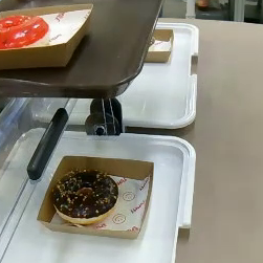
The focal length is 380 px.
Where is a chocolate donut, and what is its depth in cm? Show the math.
Pixel: (86, 194)
Edges: (53, 202), (116, 184)
Apparent size = sqrt((116 - 53)^2 + (202 - 184)^2) = 66 px
True size ≈ 9.5 cm
Distance = focal length * true size / apparent size = 380 * 9.5 / 66 = 54.7 cm
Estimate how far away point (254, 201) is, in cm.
58.7
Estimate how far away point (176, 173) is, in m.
0.604
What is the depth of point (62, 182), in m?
0.563
